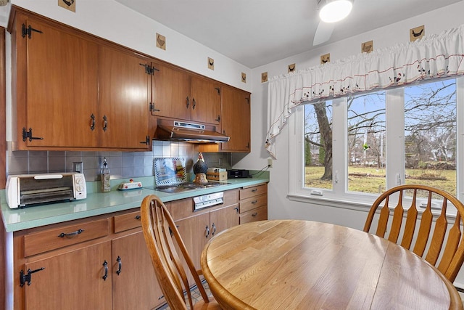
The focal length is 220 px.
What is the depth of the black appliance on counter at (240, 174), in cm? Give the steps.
Edge pixels: (227, 174), (249, 173)
True size ≈ 31.9 cm
Size in the image = √((249 - 227)² + (174 - 173)²) = 22 px
Distance = focal length × true size / size in the image = 220 × 31.9 / 22 = 319.0 cm
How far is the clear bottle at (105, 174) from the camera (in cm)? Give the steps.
Edge pixels: (105, 157), (105, 192)
True size ≈ 31.4 cm
Size in the image = 192 - 157 = 35 px
Distance = focal length × true size / size in the image = 220 × 31.4 / 35 = 197.4 cm
